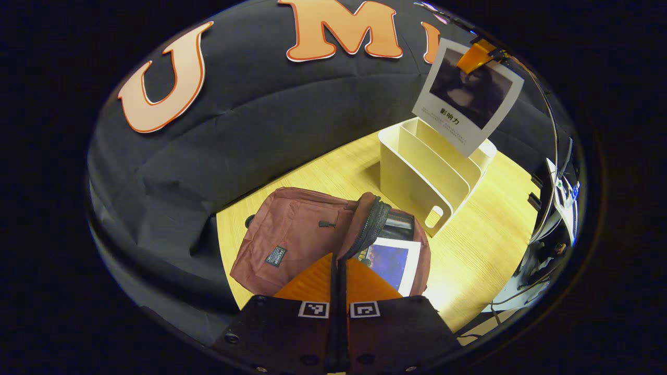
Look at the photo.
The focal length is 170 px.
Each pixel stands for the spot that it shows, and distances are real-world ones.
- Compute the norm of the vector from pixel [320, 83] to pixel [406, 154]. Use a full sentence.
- Between pixel [320, 83] and pixel [406, 154], the distance is 0.304 m.
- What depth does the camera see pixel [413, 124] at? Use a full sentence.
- Relative to the camera, pixel [413, 124] sits at a depth of 0.377 m.
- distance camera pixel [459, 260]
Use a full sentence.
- Pixel [459, 260] lies at roughly 0.294 m from the camera.
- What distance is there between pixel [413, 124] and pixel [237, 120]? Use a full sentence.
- Pixel [237, 120] lies at a distance from pixel [413, 124] of about 0.441 m.
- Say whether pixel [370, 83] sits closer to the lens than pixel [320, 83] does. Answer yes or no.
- No.
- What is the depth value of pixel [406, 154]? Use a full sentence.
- Pixel [406, 154] appears at a camera distance of 0.403 m.
